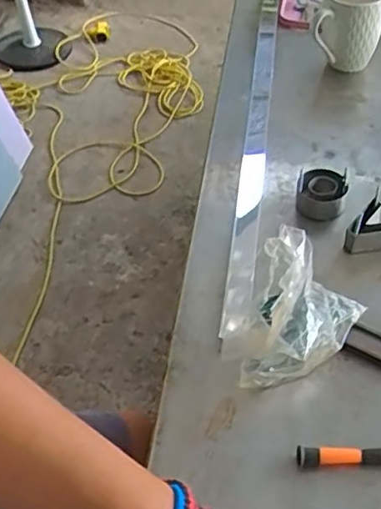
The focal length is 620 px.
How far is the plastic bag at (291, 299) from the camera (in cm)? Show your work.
Opposite edges: (239, 385), (348, 298)
Actual span ≈ 11.9 cm
Apparent span = sqrt((348 - 239)^2 + (385 - 298)^2) = 139 px
Depth = focal length * actual span / apparent span = 620 * 11.9 / 139 = 53.1 cm
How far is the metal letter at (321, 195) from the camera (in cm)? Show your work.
Opposite edges: (295, 193), (347, 193)
Actual span ≈ 5.6 cm
Apparent span = 347 - 295 = 52 px
Depth = focal length * actual span / apparent span = 620 * 5.6 / 52 = 66.8 cm
